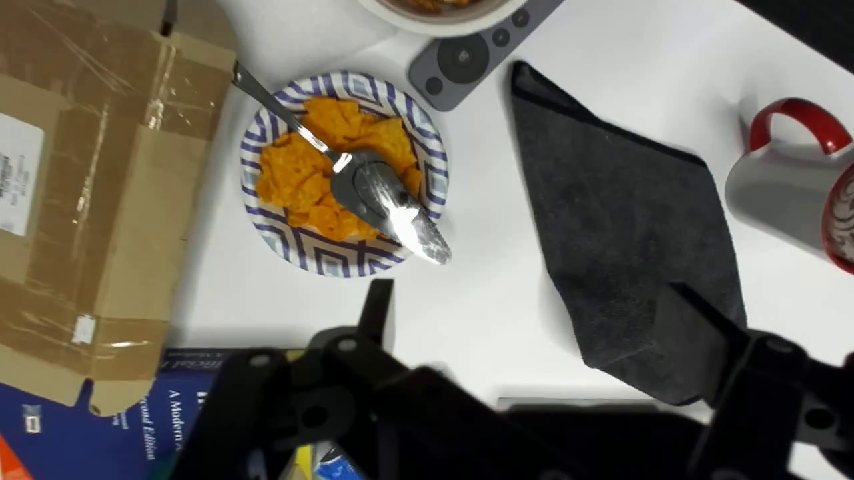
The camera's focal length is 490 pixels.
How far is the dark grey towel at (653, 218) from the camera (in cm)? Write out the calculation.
Actual size: about 14.7 cm
Opposite edges: (542, 248), (719, 201)
Apparent size = sqrt((719 - 542)^2 + (248 - 201)^2) = 183 px
Depth = focal length * actual size / apparent size = 490 * 14.7 / 183 = 39.4 cm
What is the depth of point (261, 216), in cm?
35.7
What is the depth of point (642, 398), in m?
0.465
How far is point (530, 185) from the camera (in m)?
0.389
